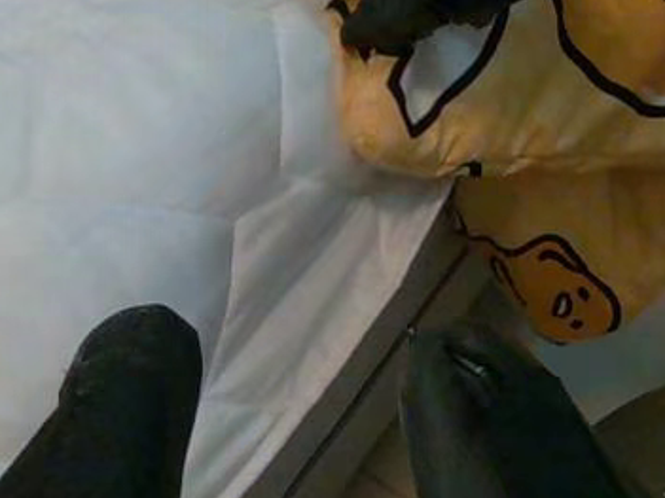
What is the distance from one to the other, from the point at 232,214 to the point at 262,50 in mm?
81

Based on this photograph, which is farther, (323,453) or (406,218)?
(323,453)

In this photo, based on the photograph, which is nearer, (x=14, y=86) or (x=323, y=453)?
(x=14, y=86)

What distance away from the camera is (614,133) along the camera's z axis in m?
0.418

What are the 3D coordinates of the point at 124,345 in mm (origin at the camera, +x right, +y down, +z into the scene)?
(-23, 11, 85)

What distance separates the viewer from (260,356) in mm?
366

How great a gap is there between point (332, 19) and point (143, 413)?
32.4 cm

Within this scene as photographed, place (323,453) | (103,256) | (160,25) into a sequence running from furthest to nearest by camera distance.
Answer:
(323,453) > (160,25) > (103,256)

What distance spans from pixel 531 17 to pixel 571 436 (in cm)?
34.3

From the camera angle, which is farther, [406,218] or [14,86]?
[406,218]

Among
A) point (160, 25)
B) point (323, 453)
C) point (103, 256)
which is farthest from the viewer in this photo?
point (323, 453)

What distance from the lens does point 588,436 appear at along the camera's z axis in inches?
2.89

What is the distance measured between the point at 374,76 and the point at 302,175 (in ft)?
0.179

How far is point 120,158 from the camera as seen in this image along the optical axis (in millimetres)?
328

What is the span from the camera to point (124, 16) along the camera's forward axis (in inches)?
14.34

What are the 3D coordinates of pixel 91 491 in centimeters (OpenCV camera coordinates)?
(-2.0, 2.0, 6.2)

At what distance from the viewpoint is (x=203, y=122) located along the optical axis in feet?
1.131

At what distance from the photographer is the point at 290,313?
377 millimetres

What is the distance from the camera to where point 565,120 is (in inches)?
16.01

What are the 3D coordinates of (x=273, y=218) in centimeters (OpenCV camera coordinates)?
(-2.7, -1.3, 35.9)

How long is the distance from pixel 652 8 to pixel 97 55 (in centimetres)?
26.7

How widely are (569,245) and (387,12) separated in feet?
0.801

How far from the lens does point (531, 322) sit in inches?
24.06
